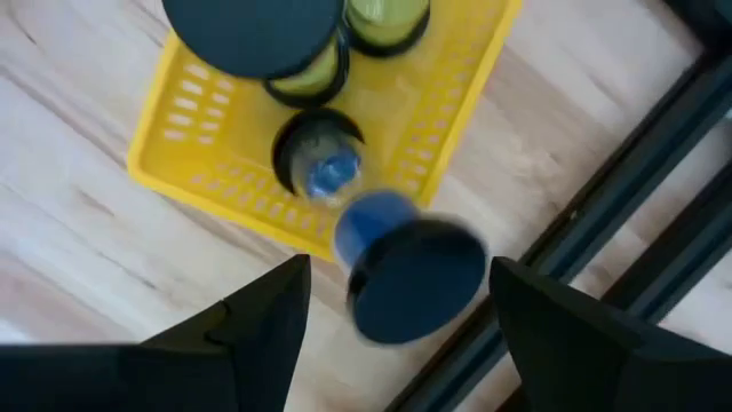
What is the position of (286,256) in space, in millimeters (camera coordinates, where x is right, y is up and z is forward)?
(-45, -27, 207)

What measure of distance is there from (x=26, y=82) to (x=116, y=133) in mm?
48

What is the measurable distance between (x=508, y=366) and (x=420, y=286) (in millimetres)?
155

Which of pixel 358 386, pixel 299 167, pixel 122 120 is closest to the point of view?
pixel 299 167

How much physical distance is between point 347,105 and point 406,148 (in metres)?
0.038

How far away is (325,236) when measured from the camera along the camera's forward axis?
150 mm

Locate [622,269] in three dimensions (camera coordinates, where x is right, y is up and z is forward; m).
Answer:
(0.151, -0.036, 0.217)

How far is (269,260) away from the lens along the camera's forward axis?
0.680 feet

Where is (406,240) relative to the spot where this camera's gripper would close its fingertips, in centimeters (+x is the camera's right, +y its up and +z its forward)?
(0.0, 1.0, -1.0)

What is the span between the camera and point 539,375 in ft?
0.267

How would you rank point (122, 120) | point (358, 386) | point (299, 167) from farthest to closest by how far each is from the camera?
1. point (358, 386)
2. point (122, 120)
3. point (299, 167)

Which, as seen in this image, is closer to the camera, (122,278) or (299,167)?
(299,167)

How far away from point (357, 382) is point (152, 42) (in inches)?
8.54

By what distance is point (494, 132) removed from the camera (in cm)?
20.2

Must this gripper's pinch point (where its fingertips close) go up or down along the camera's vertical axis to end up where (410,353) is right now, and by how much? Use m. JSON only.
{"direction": "down", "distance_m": 0.067}

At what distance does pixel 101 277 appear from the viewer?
0.670 ft

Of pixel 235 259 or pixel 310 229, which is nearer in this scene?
pixel 310 229

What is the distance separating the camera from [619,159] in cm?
20.0

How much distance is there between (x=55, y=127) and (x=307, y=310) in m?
0.186

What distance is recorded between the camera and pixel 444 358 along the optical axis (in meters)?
0.211

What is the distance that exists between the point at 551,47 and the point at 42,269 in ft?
0.987

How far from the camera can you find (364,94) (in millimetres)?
194

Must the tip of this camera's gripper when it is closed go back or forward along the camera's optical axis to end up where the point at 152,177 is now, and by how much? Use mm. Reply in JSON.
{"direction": "forward", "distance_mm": 29}

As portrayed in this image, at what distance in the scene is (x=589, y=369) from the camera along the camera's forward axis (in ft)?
0.215

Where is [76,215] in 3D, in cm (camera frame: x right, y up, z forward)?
(-15.7, -0.4, 19.9)

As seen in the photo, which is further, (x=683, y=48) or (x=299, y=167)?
(x=683, y=48)

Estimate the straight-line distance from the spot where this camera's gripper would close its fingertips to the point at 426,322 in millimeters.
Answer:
17
